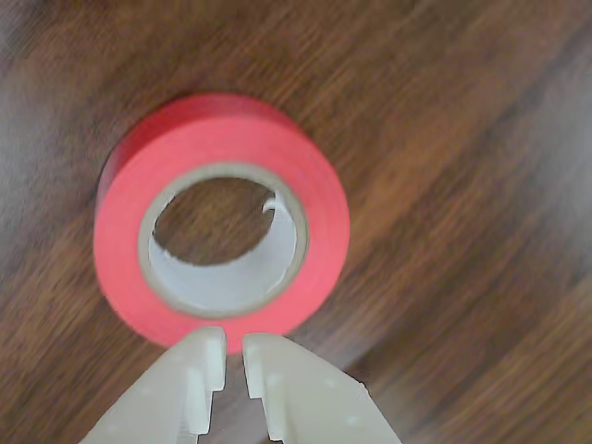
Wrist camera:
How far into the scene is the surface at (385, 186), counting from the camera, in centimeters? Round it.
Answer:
19 cm
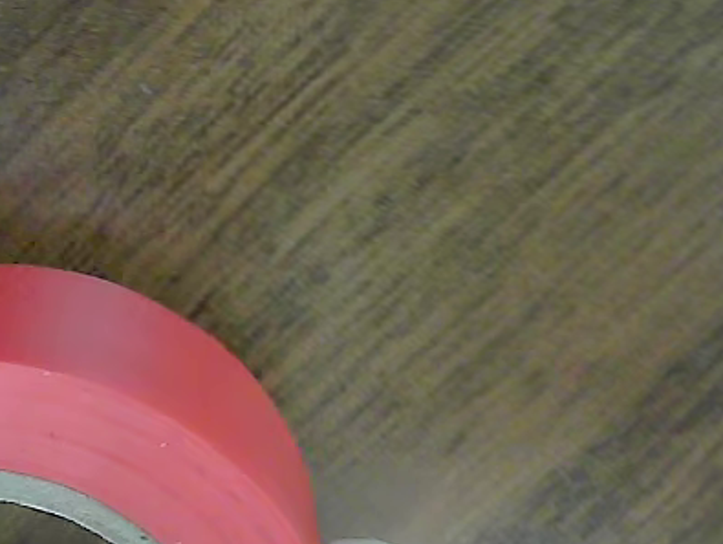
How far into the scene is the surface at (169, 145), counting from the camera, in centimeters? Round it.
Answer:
11 cm
